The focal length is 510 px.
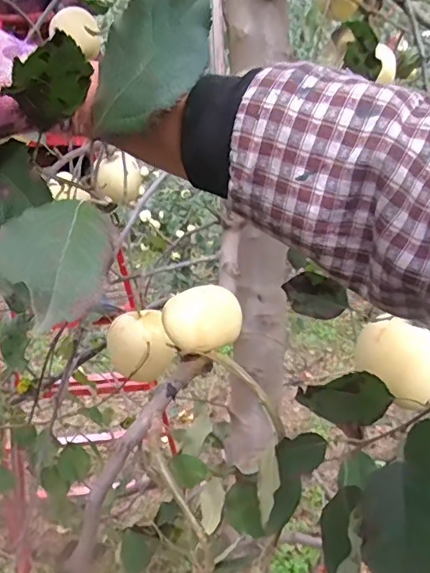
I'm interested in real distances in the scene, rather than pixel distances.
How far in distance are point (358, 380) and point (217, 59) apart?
0.555 m

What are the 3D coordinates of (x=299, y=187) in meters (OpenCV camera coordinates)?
(0.045, -0.053, 0.277)

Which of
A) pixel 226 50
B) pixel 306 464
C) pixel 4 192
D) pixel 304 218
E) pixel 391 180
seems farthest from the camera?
pixel 226 50

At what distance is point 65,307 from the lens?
0.188 metres

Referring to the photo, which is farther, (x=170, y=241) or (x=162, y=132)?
(x=170, y=241)

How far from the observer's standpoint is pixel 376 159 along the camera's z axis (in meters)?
0.255

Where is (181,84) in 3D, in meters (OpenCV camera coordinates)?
(-0.017, -0.104, 0.267)

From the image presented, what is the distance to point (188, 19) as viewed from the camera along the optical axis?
265 millimetres

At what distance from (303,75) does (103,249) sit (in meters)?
0.148

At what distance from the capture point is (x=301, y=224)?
0.946ft

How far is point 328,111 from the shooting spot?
0.265 m

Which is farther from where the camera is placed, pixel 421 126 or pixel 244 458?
pixel 244 458

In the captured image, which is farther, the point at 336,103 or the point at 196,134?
the point at 196,134

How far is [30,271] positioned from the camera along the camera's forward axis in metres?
0.194

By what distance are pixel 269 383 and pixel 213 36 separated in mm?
542

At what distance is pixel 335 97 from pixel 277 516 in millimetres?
344

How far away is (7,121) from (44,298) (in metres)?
0.170

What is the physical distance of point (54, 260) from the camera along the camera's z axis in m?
0.208

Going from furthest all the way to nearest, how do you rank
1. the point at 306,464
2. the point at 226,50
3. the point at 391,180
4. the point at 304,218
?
the point at 226,50 > the point at 306,464 > the point at 304,218 > the point at 391,180

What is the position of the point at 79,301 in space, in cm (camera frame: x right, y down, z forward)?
(-5.2, 0.6, 19.3)

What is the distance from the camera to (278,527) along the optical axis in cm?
44.1

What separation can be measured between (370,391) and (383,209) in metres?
0.206

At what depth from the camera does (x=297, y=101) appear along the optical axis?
271 millimetres
